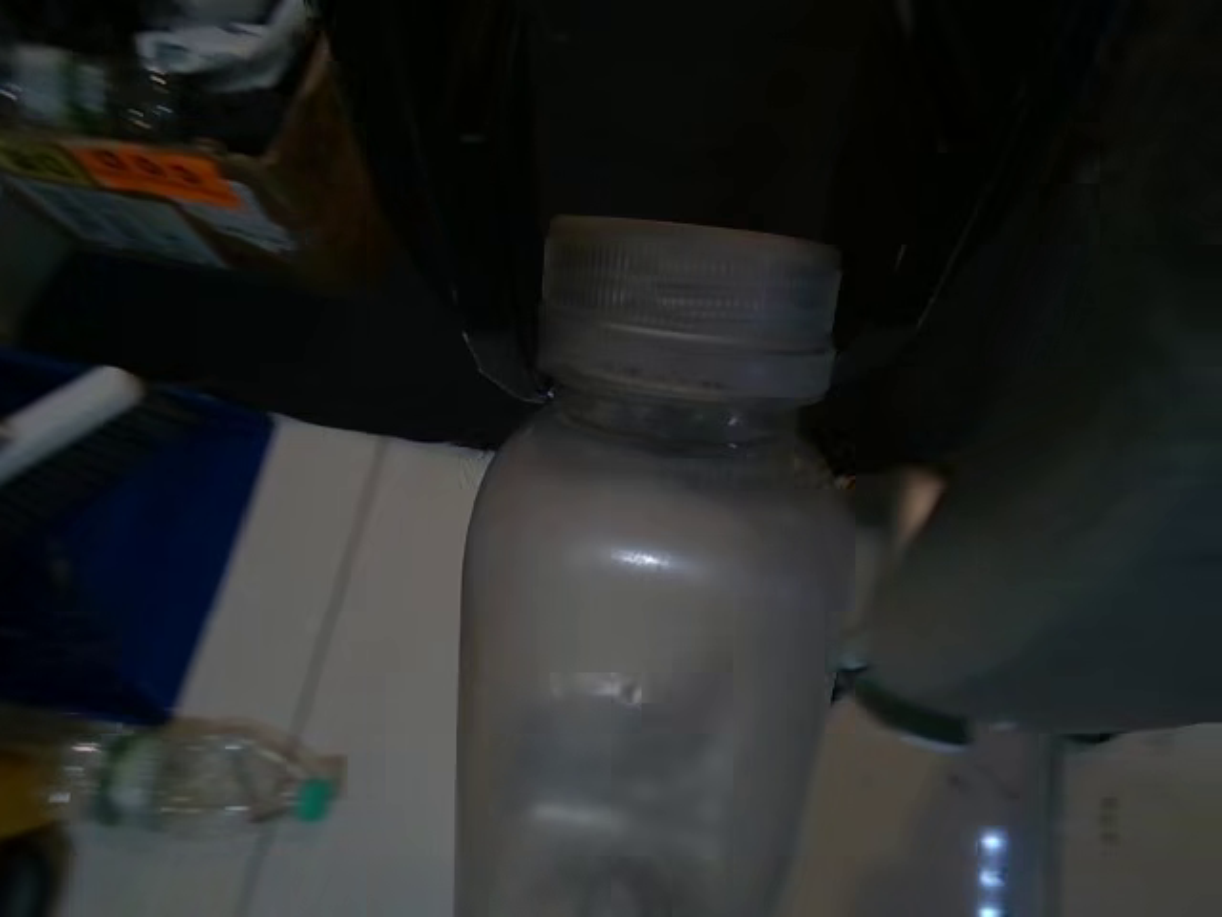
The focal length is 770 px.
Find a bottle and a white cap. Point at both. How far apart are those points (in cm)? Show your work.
Bottle: pixel (205, 778), depth ≈ 47.7 cm
White cap: pixel (676, 310), depth ≈ 8.0 cm
Difference in the image plane ≈ 34.0 cm
Depth difference = 47.7 - 8.0 = 39.7 cm
Distance = sqrt(difference in the image plane^2 + depth difference^2) = sqrt(34.0^2 + 39.7^2) = 52.3 cm
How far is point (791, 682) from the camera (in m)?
0.10
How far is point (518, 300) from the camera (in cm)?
8.2
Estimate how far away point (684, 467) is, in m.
0.09
